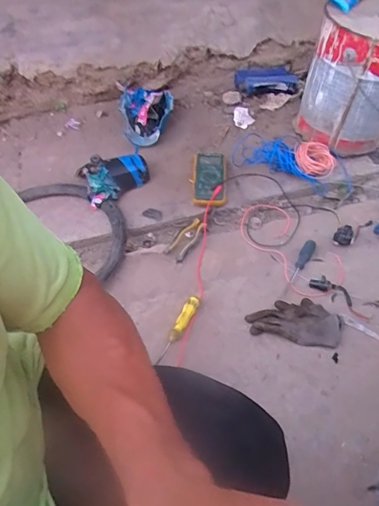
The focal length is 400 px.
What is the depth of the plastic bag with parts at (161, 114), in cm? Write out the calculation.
Endpoints: (137, 87), (137, 149)
Actual size ≈ 20.7 cm
Apparent size = 149 − 87 = 62 px
Distance = focal length × actual size ÷ apparent size = 400 × 20.7 ÷ 62 = 133.5 cm
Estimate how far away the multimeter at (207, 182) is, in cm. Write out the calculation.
Endpoints: (203, 153), (203, 206)
Actual size ≈ 15.5 cm
Apparent size = 206 − 153 = 53 px
Distance = focal length × actual size ÷ apparent size = 400 × 15.5 ÷ 53 = 117.0 cm
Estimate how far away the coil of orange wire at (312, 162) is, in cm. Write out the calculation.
Endpoints: (295, 159), (335, 159)
Actual size ≈ 11.7 cm
Apparent size = 335 − 295 = 40 px
Distance = focal length × actual size ÷ apparent size = 400 × 11.7 ÷ 40 = 117.0 cm
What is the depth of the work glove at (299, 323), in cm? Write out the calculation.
Endpoints: (245, 315), (341, 336)
Actual size ≈ 21.6 cm
Apparent size = √((341 − 245)² + (336 − 315)²) = 98 px
Distance = focal length × actual size ÷ apparent size = 400 × 21.6 ÷ 98 = 88.2 cm
